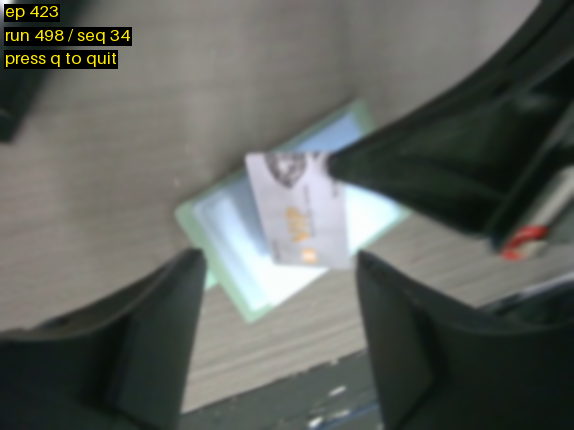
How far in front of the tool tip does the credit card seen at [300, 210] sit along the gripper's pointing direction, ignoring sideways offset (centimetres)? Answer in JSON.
{"result_cm": 5.2}

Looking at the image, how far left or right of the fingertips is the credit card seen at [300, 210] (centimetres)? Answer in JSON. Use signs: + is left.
{"left_cm": -1.1}

